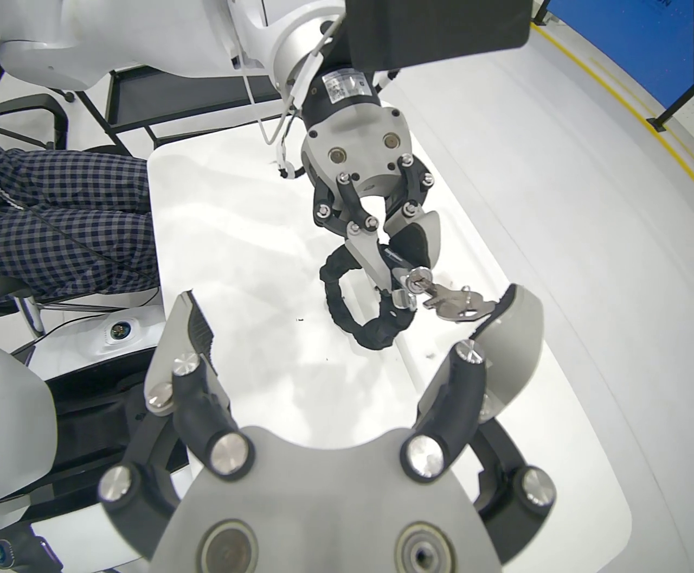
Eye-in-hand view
For this image, determine the depth of the spot at 600,185. Measure in mm.
1400 millimeters.
How far off is the spot at 597,158 from the spot at 178,356 (mm)?
2366 millimeters.
Work out whether the spot at 597,158 or the spot at 152,389 is the more distant one.
The spot at 597,158.
the depth at the spot at 257,288 (mm)?
451 millimeters.
How far is the spot at 114,106 from me, looking through this camera (mm)?
876 millimeters.
What's the camera's distance to the spot at 178,356 (mm)?
87 millimeters.
How far apart are the spot at 354,291 and the spot at 600,185 in real space, point to point (mm)?
1908 millimeters.
